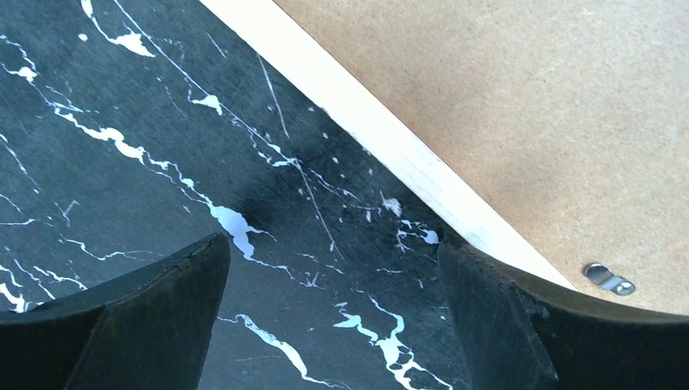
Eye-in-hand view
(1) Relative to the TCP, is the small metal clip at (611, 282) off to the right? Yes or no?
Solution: Yes.
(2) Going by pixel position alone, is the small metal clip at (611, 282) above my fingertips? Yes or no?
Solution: No.
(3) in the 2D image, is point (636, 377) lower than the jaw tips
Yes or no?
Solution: Yes.
